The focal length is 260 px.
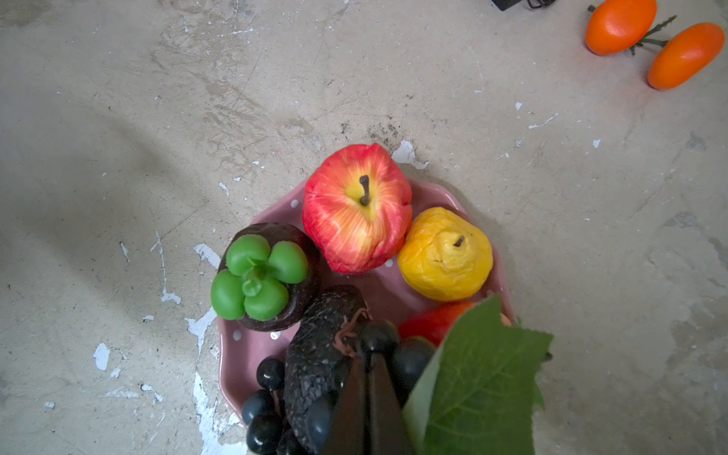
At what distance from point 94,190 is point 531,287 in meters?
0.36

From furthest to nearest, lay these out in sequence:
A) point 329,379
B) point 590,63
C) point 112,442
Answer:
point 590,63, point 112,442, point 329,379

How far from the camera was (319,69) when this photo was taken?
0.24 m

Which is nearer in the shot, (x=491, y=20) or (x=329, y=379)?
(x=329, y=379)

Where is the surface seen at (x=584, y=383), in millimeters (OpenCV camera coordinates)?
(158, 103, 181)

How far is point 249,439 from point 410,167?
199 millimetres

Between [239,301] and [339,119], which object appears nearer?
[239,301]

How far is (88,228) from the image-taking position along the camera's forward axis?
0.682 feet

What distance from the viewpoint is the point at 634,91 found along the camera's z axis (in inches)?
9.08

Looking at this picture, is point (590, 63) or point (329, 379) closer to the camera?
point (329, 379)

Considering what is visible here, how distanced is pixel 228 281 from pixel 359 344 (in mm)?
74

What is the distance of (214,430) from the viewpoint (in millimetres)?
178

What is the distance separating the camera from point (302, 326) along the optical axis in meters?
0.14

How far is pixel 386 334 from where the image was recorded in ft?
0.34

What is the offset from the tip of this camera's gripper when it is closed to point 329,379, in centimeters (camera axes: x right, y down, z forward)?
(-1.6, 1.7, 2.8)

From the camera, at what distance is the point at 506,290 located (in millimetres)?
172

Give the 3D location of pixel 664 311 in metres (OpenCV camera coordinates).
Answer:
(0.226, 0.059, 0.191)

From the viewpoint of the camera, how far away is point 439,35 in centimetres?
24.5

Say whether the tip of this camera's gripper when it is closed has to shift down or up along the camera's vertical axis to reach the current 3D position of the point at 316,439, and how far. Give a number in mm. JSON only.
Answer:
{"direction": "down", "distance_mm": 34}

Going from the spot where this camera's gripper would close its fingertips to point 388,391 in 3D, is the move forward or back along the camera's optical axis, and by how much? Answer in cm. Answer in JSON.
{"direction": "back", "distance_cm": 2.0}

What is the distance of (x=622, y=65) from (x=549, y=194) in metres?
0.15

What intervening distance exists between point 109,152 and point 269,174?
0.465ft

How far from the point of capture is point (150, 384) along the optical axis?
7.23 inches

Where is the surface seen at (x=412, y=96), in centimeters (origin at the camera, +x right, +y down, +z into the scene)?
(4.5, -11.1, 23.1)

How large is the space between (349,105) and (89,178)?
0.755 ft

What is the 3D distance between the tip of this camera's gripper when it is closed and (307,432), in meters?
0.05

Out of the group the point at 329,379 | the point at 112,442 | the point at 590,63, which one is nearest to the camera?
the point at 329,379
